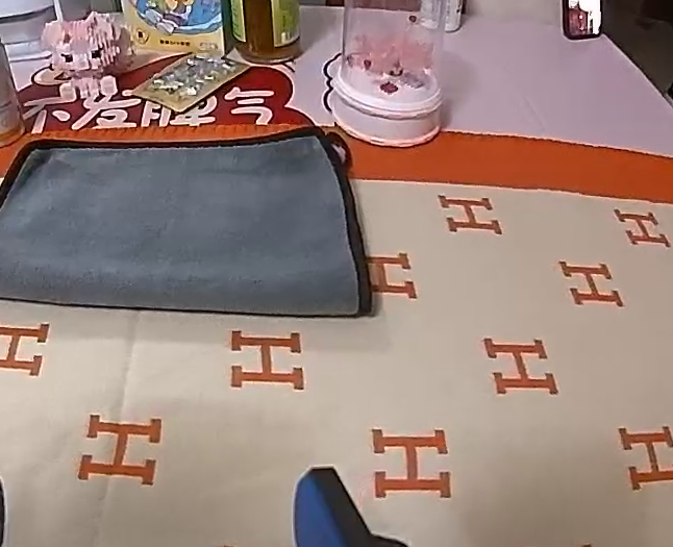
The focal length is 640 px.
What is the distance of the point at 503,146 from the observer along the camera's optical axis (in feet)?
1.982

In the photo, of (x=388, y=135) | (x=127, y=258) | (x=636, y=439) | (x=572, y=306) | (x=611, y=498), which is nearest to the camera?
(x=611, y=498)

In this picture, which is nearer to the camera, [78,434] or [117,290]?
[78,434]

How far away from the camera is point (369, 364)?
1.366 ft

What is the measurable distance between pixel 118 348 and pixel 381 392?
6.94 inches

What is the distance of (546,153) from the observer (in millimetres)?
604

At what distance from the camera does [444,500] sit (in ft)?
1.166

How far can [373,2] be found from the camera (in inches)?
20.16

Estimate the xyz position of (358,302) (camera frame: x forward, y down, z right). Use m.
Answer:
(0.424, 0.019, 0.015)

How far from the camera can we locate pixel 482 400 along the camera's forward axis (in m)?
0.406

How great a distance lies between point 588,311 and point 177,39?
516mm

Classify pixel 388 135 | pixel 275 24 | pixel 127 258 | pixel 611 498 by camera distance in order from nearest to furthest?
pixel 611 498
pixel 127 258
pixel 388 135
pixel 275 24

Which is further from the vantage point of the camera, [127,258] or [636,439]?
[127,258]

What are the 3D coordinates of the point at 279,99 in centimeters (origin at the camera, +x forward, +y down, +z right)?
(63.2, -17.6, -5.2)

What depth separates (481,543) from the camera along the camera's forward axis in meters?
0.340

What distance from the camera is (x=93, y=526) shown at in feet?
1.045

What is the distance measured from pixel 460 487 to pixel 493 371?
0.089 m

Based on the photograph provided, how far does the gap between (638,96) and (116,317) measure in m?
0.670

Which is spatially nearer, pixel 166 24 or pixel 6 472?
pixel 6 472

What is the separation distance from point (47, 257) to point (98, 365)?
0.095m

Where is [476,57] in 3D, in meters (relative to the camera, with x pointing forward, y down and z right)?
(0.729, -0.254, 0.180)

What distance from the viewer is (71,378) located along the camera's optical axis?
1.257 ft

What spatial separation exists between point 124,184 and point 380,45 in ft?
0.831
